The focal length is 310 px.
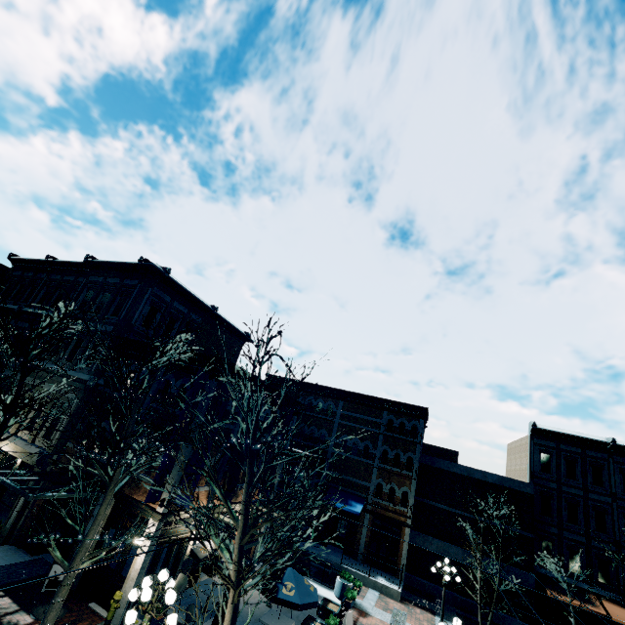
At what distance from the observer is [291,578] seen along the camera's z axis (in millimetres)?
12461

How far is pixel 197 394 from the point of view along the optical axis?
13.3 m

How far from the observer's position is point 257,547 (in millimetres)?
19438

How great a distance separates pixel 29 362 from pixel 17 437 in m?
7.77

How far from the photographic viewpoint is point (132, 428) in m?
10.5

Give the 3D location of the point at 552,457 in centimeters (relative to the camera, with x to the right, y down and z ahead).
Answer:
(1906, 1153, 2484)

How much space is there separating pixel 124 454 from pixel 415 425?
883 inches

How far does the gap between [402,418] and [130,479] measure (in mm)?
20219

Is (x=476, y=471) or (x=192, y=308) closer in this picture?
(x=192, y=308)

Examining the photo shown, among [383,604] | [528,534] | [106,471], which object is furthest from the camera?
[528,534]

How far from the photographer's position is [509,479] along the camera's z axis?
24.1 m

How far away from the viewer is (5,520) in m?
14.1

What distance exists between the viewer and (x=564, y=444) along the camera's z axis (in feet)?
81.5

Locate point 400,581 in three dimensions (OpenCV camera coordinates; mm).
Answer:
(5811, 17690, 20547)

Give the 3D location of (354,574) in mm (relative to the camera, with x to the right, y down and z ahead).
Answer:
(2831, 17476, 20828)

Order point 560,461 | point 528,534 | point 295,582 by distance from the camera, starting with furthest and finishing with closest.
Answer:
point 560,461 → point 528,534 → point 295,582

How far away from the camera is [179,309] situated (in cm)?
2052

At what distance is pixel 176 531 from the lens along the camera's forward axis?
524 inches

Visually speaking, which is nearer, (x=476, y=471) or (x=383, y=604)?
(x=383, y=604)

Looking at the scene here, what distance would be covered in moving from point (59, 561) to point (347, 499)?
64.7ft

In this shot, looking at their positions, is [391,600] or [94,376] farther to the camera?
[391,600]

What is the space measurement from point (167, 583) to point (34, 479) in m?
9.06

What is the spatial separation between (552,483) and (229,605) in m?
27.5
